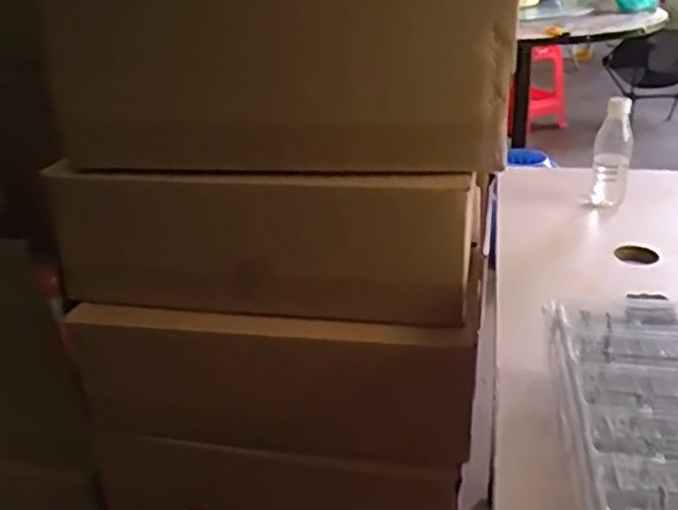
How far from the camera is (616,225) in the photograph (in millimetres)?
1045

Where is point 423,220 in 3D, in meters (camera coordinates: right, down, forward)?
(0.111, -0.046, 0.900)

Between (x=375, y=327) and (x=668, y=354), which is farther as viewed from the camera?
(x=375, y=327)

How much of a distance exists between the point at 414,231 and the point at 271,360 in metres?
0.319

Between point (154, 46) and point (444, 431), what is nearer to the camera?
point (444, 431)

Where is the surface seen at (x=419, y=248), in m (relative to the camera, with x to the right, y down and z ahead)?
(0.109, -0.008, 0.927)

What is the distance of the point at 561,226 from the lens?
1.076 metres

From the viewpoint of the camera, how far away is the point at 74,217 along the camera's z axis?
98.7 centimetres

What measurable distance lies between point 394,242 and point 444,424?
0.286 m

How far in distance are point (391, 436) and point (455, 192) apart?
42.2cm

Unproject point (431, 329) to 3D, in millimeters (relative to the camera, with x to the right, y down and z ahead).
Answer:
(130, 105, 961)

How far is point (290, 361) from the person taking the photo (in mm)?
1050

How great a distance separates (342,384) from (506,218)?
0.378 meters

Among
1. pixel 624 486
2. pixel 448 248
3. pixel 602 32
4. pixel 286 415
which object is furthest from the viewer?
pixel 602 32

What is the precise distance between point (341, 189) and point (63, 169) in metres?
0.385

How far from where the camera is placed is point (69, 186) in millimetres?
961

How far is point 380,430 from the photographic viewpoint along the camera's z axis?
3.509 ft

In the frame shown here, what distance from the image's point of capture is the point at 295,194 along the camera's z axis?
93.8 centimetres

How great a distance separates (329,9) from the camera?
2.328 ft

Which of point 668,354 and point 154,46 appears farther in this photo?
point 154,46

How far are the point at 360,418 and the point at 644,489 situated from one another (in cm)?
65.0

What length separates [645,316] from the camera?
652 mm

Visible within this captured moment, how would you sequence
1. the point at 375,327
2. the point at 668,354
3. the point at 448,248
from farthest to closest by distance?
the point at 375,327 > the point at 448,248 > the point at 668,354
